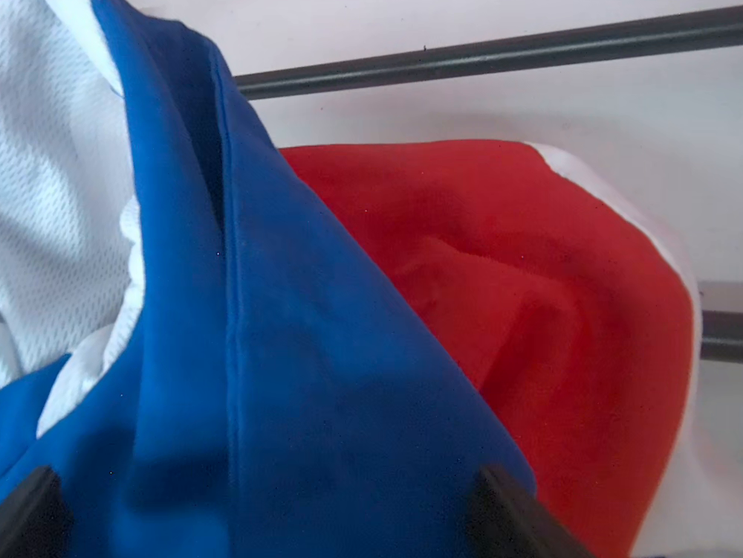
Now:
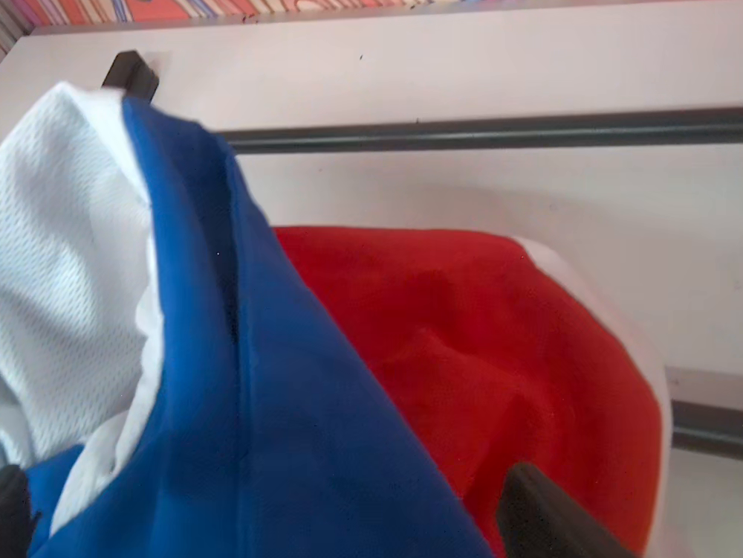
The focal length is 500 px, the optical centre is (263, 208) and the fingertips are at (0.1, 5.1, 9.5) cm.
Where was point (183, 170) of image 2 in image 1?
[162, 64]
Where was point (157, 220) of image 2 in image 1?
[132, 110]
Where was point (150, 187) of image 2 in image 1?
[123, 75]
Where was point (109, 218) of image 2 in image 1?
[93, 134]
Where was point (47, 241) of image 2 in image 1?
[24, 153]
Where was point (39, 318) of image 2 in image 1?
[23, 239]
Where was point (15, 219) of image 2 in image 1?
out of view
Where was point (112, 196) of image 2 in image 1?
[95, 108]
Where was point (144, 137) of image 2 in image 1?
[117, 25]
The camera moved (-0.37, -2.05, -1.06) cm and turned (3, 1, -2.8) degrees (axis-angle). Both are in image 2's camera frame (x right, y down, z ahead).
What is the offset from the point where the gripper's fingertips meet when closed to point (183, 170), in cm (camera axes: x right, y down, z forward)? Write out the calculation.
In image 1: (162, 64)
Lens distortion: small, but non-square pixels can throw off triangulation
Depth ≈ 15.1 cm
Right of the camera = (x - centre x) · depth / focal length = (183 - 263) · 15.1 / 500 = -2.4 cm
Down from the camera = (y - centre y) · depth / focal length = (170 - 208) · 15.1 / 500 = -1.1 cm
From the fingertips = (right, down, depth) - fingertips = (-2.4, -1.1, 15.1) - (0.1, 5.1, 9.5) = (-2.5, -6.2, 5.6) cm
Between the fingers? no
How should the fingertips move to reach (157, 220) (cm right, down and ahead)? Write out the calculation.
In image 1: (132, 110)
Lens distortion: small, but non-square pixels can throw off triangulation
Depth ≈ 13.1 cm
Right of the camera = (x - centre x) · depth / focal length = (157 - 263) · 13.1 / 500 = -2.8 cm
Down from the camera = (y - centre y) · depth / focal length = (220 - 208) · 13.1 / 500 = 0.3 cm
From the fingertips = (right, down, depth) - fingertips = (-2.8, 0.3, 13.1) - (0.1, 5.1, 9.5) = (-2.9, -4.8, 3.6) cm
Between the fingers? no
